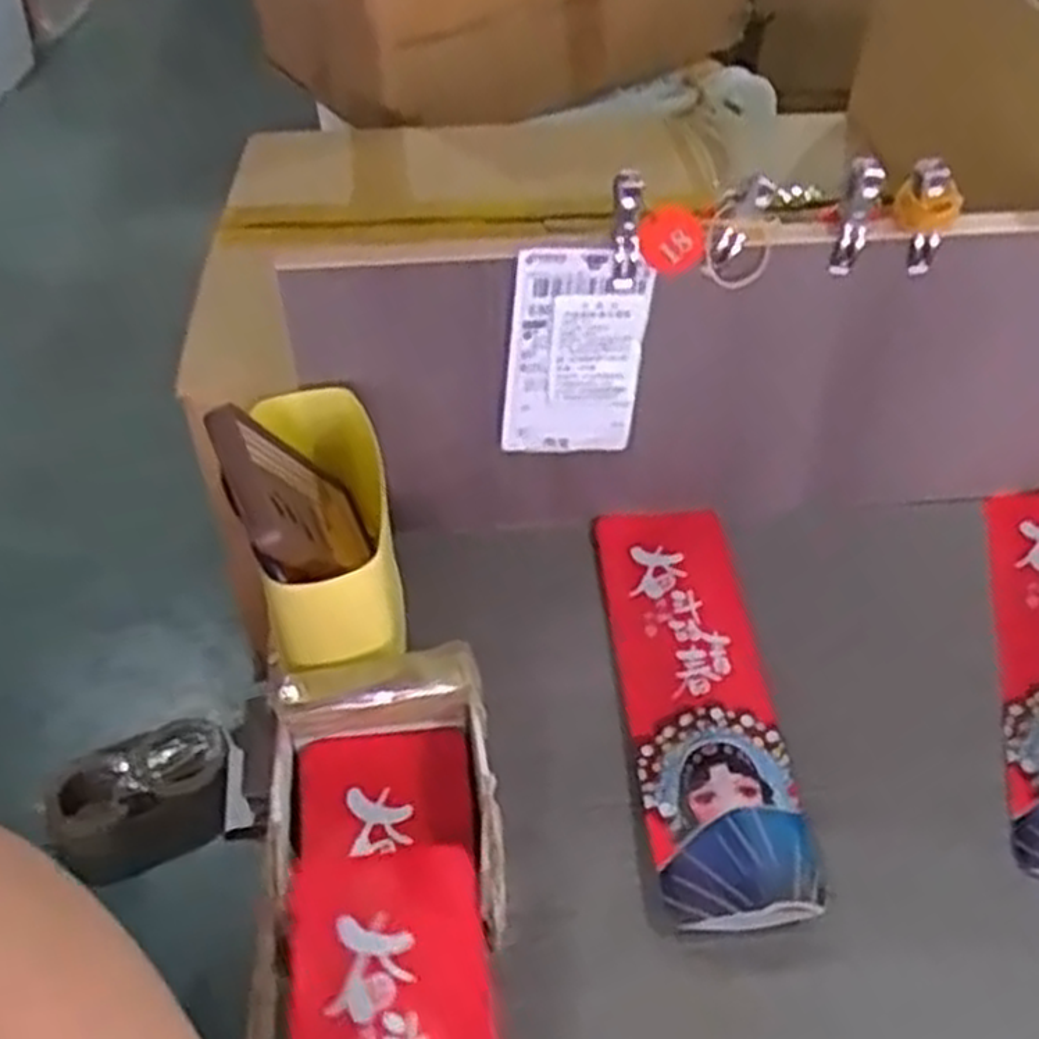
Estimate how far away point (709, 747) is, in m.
0.592
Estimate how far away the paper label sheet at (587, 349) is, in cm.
60.9
